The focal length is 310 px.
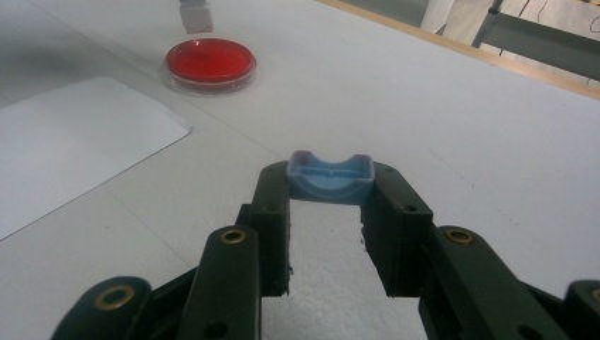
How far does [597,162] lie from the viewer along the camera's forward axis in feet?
0.82

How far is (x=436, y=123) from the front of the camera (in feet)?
0.86

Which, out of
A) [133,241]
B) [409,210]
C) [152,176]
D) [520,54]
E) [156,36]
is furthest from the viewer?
[520,54]

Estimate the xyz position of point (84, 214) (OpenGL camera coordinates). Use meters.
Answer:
(-0.116, -0.024, -0.165)

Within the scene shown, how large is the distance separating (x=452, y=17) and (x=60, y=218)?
2.85m

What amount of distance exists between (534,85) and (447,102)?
0.13 m

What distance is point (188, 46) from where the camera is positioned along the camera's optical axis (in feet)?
0.93

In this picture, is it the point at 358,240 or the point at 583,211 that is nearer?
the point at 358,240

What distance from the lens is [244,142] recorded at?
22.0 centimetres

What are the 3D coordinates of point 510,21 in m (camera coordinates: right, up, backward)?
(0.952, 0.667, -1.380)

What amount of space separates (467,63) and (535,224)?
22.9 centimetres

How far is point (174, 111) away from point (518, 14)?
1.97 m

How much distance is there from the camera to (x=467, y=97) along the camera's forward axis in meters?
0.30

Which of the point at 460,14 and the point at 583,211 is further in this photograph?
the point at 460,14

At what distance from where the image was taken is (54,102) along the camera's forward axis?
0.740 feet

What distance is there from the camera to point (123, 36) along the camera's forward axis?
31.3cm

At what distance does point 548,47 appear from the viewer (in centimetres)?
141.7

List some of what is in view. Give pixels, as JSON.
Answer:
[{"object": "blue cap", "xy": [330, 176]}]
